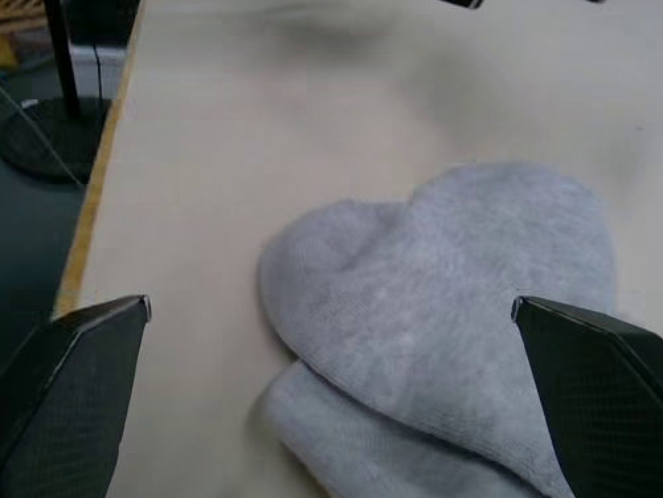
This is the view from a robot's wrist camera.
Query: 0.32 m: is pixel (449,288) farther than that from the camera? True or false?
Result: False.
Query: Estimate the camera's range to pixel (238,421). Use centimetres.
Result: Roughly 13.5 cm.
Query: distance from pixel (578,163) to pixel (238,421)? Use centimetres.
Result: Roughly 19.2 cm.
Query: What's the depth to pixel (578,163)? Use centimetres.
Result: Roughly 24.1 cm.
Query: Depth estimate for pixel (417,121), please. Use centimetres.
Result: Roughly 25.5 cm.
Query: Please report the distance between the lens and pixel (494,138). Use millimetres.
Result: Roughly 250 mm.
